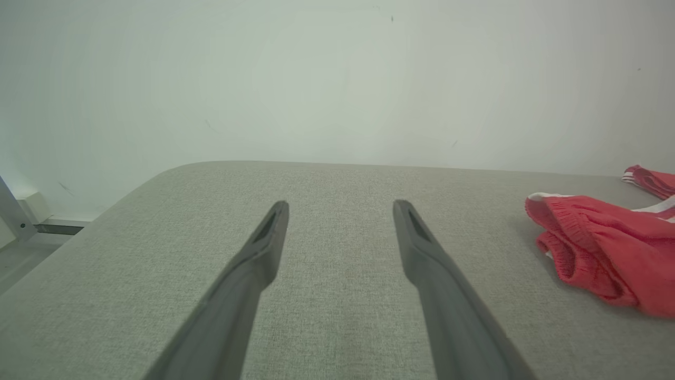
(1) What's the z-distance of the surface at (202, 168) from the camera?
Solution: around 447mm
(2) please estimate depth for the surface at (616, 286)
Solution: around 205mm
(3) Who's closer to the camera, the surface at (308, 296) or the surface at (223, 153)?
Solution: the surface at (308, 296)
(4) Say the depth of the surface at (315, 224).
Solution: around 297mm
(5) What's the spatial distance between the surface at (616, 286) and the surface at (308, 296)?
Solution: around 263mm
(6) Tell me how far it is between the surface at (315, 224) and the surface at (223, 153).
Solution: around 448mm
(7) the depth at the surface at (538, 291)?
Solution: around 228mm
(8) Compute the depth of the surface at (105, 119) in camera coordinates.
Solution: around 587mm
